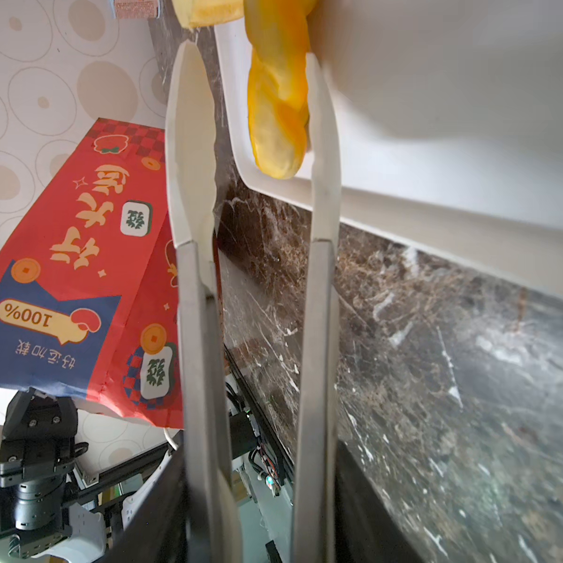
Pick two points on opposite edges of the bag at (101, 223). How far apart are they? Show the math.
True size ≈ 26.2 cm
Endpoints: (64, 395), (124, 122)
Size in the image = √((124 − 64)² + (395 − 122)²) = 280 px
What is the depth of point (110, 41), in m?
0.585
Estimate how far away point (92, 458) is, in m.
0.806
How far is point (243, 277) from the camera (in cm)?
41.2
